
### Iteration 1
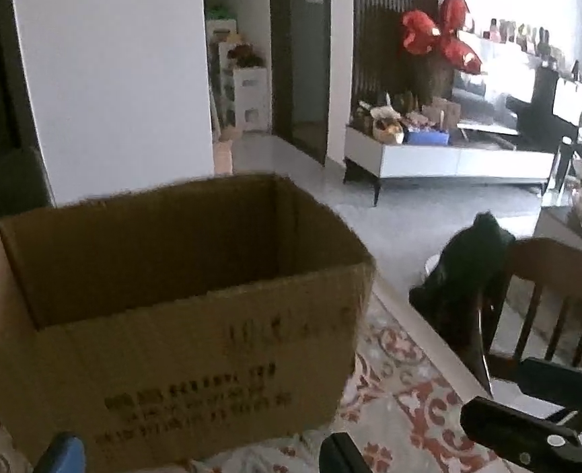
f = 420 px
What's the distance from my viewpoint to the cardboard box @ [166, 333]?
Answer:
19.0 cm
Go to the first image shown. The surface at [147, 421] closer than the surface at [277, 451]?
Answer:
yes

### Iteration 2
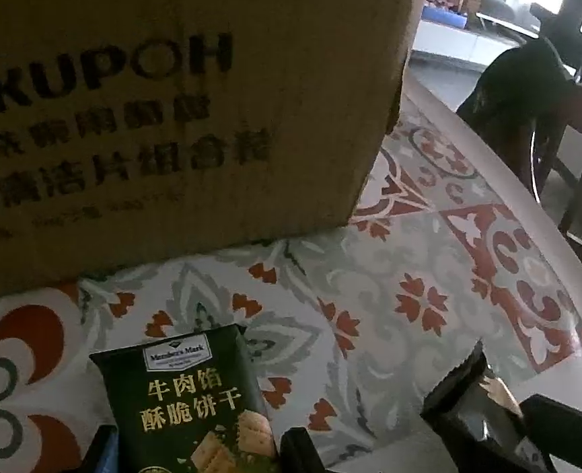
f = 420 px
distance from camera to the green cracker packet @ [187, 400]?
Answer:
10.9 cm
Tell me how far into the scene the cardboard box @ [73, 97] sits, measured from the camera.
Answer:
9.3 cm
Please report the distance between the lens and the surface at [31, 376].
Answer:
11.9 cm
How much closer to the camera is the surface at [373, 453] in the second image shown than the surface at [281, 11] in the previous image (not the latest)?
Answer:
300.4 cm
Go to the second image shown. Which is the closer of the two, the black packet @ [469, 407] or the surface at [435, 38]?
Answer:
the black packet @ [469, 407]
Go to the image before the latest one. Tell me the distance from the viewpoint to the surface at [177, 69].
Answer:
128.7 cm
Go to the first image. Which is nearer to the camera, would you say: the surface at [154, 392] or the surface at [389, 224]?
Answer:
the surface at [154, 392]
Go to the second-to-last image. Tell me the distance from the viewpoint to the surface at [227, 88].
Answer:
353.3 cm
